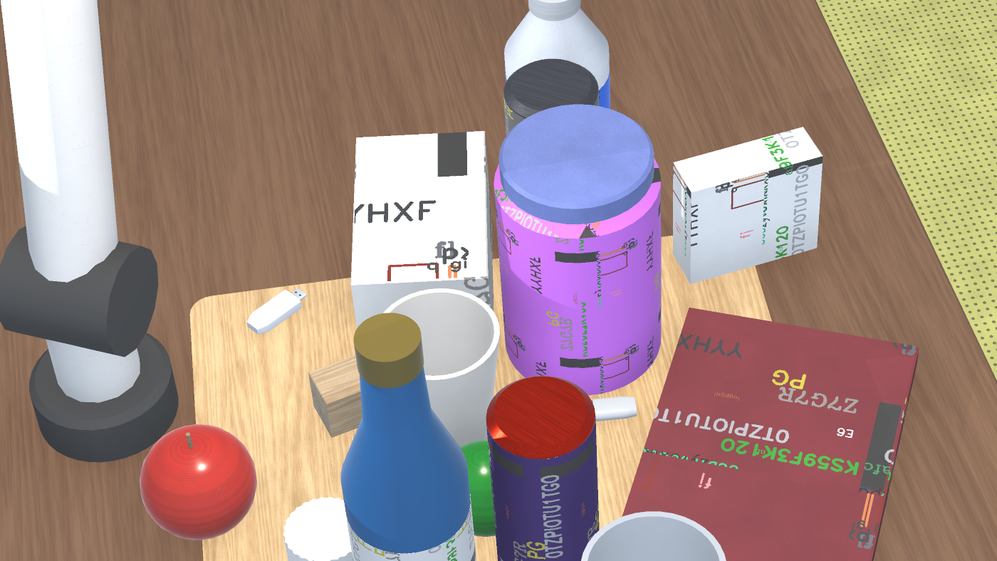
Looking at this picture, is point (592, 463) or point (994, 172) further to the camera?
point (994, 172)

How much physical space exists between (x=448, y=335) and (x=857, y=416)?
228 mm

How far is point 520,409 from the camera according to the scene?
1.12 m

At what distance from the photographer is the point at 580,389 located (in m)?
1.13

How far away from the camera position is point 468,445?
1.22 m

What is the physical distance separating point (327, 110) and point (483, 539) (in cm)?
37.0

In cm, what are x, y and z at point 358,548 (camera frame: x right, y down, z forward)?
(-6.7, 12.8, 109.8)

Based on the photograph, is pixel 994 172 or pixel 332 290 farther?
pixel 994 172

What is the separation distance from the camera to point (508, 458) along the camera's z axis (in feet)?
3.63

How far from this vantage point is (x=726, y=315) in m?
1.32

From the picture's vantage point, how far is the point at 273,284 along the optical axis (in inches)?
54.21

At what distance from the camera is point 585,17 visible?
4.377ft

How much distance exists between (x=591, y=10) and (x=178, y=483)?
501 millimetres

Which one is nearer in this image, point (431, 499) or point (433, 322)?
point (431, 499)

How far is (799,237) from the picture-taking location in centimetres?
136.1

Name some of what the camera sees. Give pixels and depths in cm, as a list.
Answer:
- box [420, 218]: 130.0 cm
- USB stick [614, 408]: 128.3 cm

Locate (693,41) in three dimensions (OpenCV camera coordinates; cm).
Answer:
(12.8, -15.7, 151.6)

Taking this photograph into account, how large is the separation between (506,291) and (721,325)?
0.13 metres
